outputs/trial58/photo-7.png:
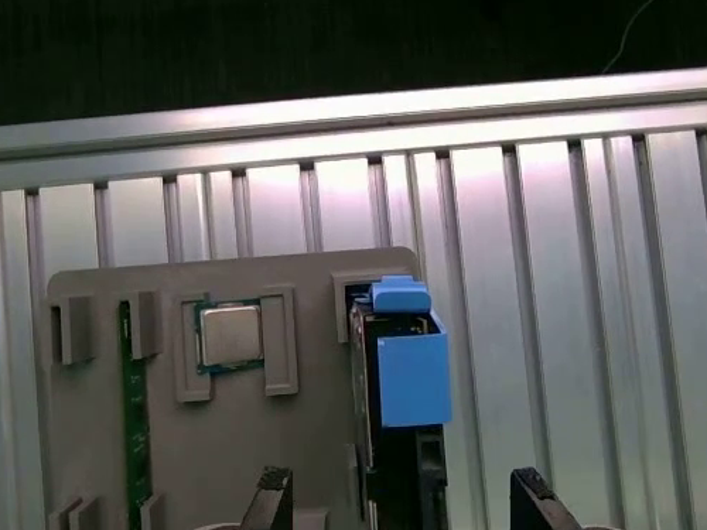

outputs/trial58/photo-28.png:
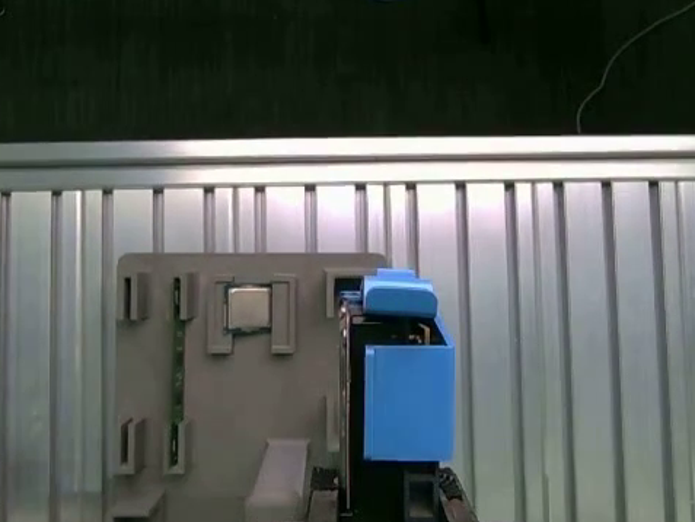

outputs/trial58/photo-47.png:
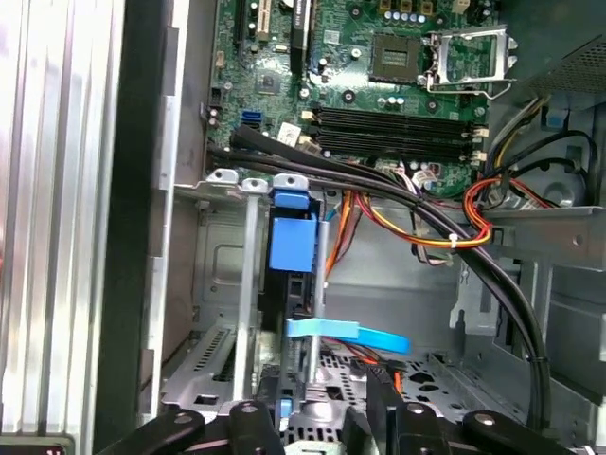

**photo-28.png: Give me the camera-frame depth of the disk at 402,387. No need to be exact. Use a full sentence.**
From where the picture was taken, the disk at 402,387 is about 0.12 m away.

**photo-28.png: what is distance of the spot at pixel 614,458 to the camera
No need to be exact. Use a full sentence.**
The distance between the lens and the spot at pixel 614,458 is 0.45 m.

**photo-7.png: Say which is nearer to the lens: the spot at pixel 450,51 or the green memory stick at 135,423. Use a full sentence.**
Of the spot at pixel 450,51 and the green memory stick at 135,423, the camera is closer to the green memory stick at 135,423.

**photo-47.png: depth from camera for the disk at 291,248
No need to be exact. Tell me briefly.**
The disk at 291,248 is at a depth of 0.19 m.

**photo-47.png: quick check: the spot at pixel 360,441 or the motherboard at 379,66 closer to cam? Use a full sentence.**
Between the spot at pixel 360,441 and the motherboard at 379,66, the lens is nearest to the spot at pixel 360,441.

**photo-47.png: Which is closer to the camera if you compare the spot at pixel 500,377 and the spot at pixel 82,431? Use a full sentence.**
Looking at the spot at pixel 500,377 and the spot at pixel 82,431, the camera sits closer to the spot at pixel 500,377.

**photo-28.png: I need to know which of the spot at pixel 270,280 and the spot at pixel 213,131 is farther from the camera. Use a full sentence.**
Out of the spot at pixel 270,280 and the spot at pixel 213,131, the one further from the camera is the spot at pixel 213,131.

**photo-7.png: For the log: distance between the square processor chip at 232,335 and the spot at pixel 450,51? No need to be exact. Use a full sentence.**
The square processor chip at 232,335 and the spot at pixel 450,51 are 1.00 m apart.

